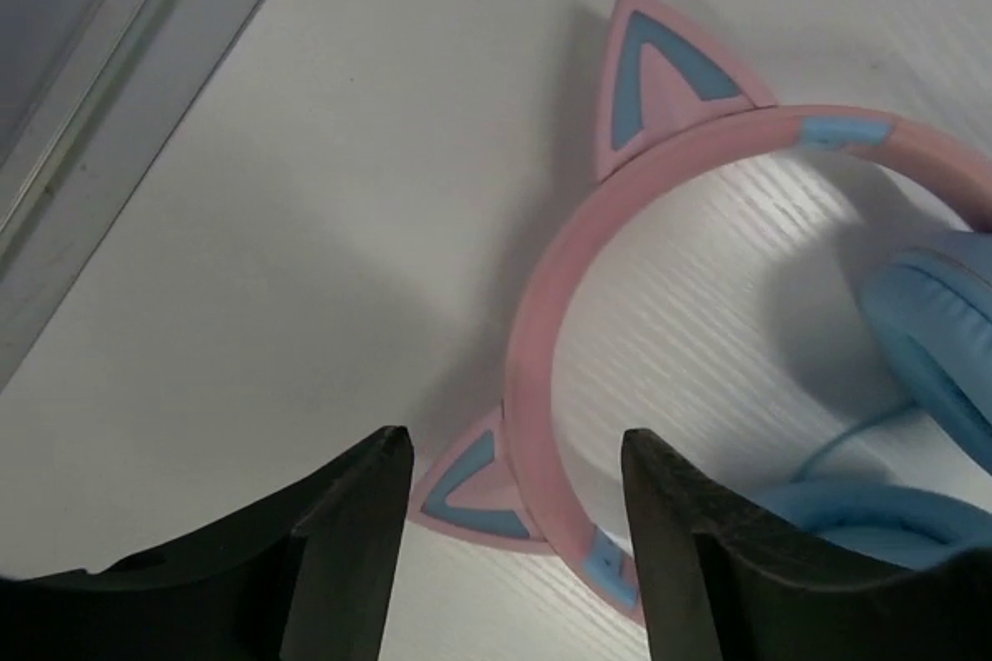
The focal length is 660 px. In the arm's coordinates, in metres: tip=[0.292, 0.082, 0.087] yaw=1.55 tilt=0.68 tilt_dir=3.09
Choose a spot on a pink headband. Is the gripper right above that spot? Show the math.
Pink headband: pixel (685, 109)
Where the gripper would land: (516, 388)
Offset right in the image ≈ 0.047 m
Offset up in the image ≈ 0.079 m
Image right, in the arm's axes = (cos(yaw), sin(yaw)) = (cos(1.55), sin(1.55)) = (0.021, 1.000)
Image up, in the arm's axes = (-sin(yaw), cos(yaw)) = (-1.000, 0.021)
Move = offset right · image right + offset up · image up = 0.047 · (0.021, 1.000) + 0.079 · (-1.000, 0.021) = (-0.078, 0.049) m
Goal = tip + move = (0.292, 0.082) + (-0.078, 0.049) = (0.214, 0.131) m
Length of the move = √((-0.078)² + 0.049²) = 0.092 m
Lined up (within 0.02 m)? 0.092 ≥ 0.02, so no
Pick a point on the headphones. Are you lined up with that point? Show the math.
Headphones: pixel (966, 317)
Where the gripper would land: (516, 388)
Offset right in the image ≈ 0.113 m
Offset up in the image ≈ 0.024 m
Image right, in the arm's axes = (cos(yaw), sin(yaw)) = (cos(1.55), sin(1.55)) = (0.021, 1.000)
Image up, in the arm's axes = (-sin(yaw), cos(yaw)) = (-1.000, 0.021)
Move = offset right · image right + offset up · image up = 0.113 · (0.021, 1.000) + 0.024 · (-1.000, 0.021) = (-0.022, 0.114) m
Goal = tip + move = (0.292, 0.082) + (-0.022, 0.114) = (0.270, 0.196) m
Length of the move = √((-0.022)² + 0.114²) = 0.116 m
Lined up (within 0.02 m)? 0.116 ≥ 0.02, so no
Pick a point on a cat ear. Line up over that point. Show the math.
Cat ear: pixel (670, 79)
Where the gripper would land: (516, 388)
Offset right in the image ≈ 0.042 m
Offset up in the image ≈ 0.087 m
Image right, in the arm's axes = (cos(yaw), sin(yaw)) = (cos(1.55), sin(1.55)) = (0.021, 1.000)
Image up, in the arm's axes = (-sin(yaw), cos(yaw)) = (-1.000, 0.021)
Move = offset right · image right + offset up · image up = 0.042 · (0.021, 1.000) + 0.087 · (-1.000, 0.021) = (-0.086, 0.044) m
Goal = tip + move = (0.292, 0.082) + (-0.086, 0.044) = (0.206, 0.126) m
Length of the move = √((-0.086)² + 0.044²) = 0.097 m
Already lined up (within 0.02 m)? 0.097 ≥ 0.02, so no
